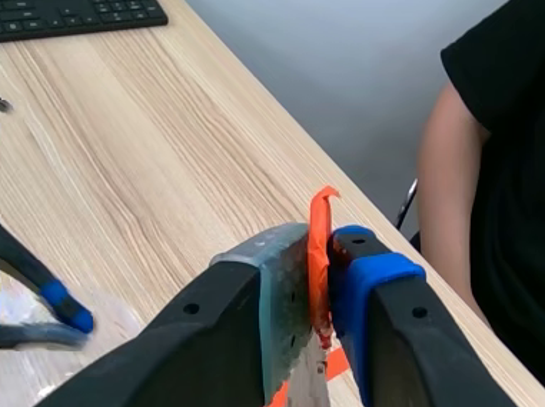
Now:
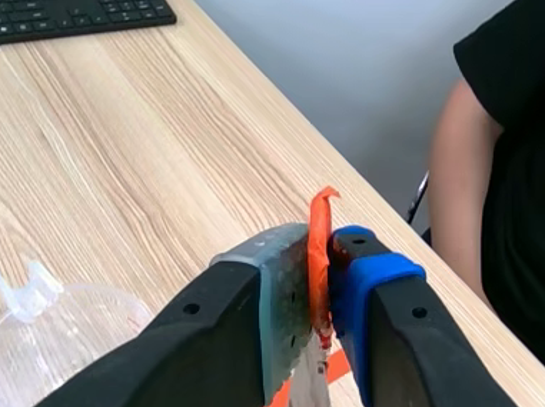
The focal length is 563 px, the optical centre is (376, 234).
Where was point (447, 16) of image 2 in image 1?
[437, 21]
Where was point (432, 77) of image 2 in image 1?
[421, 83]
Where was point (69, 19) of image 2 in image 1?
[60, 19]
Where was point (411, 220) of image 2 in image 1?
[400, 225]
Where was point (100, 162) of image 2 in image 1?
[89, 163]
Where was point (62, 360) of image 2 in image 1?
[48, 363]
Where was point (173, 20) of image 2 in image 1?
[165, 21]
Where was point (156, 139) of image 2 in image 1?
[146, 141]
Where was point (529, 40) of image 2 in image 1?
[519, 48]
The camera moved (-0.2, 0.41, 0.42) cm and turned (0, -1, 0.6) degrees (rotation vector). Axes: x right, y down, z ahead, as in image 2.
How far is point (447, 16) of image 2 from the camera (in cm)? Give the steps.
Same point in image 1: (437, 21)
Lens distortion: small
Without the rotation = (437, 21) rotated by (0, 1, -0.6) degrees = (445, 20)
Disparity in y = 20 - 16 = 4 px, too small to triangulate
Depth ≈ 82.2 cm
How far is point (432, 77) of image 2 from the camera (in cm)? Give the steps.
Same point in image 1: (421, 83)
Lens distortion: small
Without the rotation = (421, 83) rotated by (0, 1, -0.6) degrees = (429, 82)
Disparity in y = 82 - 77 = 5 px, too small to triangulate
Depth ≈ 89.9 cm
